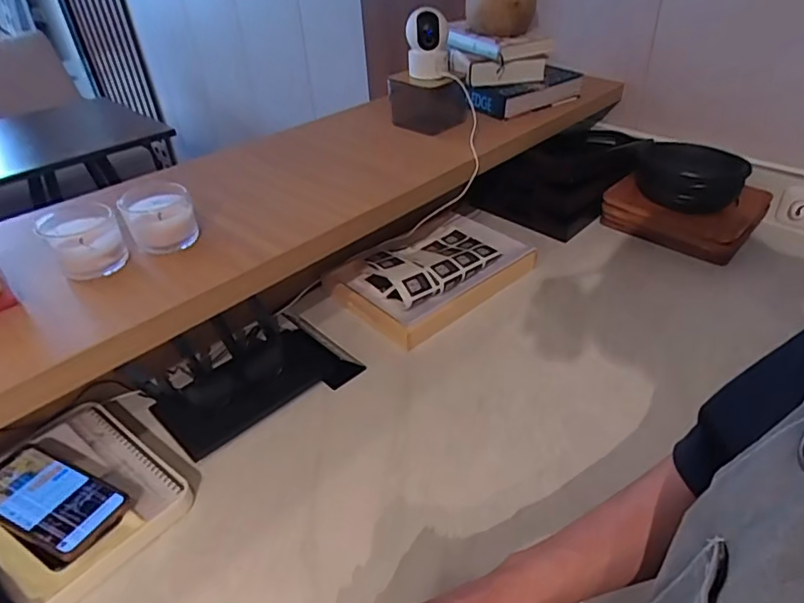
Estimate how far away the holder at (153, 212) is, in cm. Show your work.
Edge pixels: (147, 182), (169, 253)
Actual span ≈ 9.3 cm
Span in the image = √((169 - 147)² + (253 - 182)²) = 74 px
Focal length ≈ 540 px
Distance from the camera = focal length · actual span / span in the image = 540 · 9.3 / 74 = 67.9 cm
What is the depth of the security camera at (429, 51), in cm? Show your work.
Edge pixels: (426, 6), (426, 86)
Actual span ≈ 14.0 cm
Span in the image = 86 - 6 = 80 px
Distance from the camera = focal length · actual span / span in the image = 540 · 14.0 / 80 = 94.5 cm
